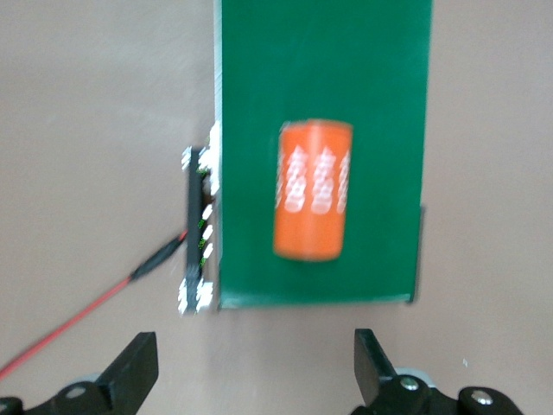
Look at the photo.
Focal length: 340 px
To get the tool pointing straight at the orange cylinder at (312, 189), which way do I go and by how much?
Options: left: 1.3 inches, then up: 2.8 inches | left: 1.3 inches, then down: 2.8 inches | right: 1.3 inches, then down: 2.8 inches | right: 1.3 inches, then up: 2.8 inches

right: 1.3 inches, then up: 2.8 inches

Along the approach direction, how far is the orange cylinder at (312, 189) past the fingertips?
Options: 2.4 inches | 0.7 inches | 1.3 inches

2.4 inches

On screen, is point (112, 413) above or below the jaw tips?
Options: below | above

below

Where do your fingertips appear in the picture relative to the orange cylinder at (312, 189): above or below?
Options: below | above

below

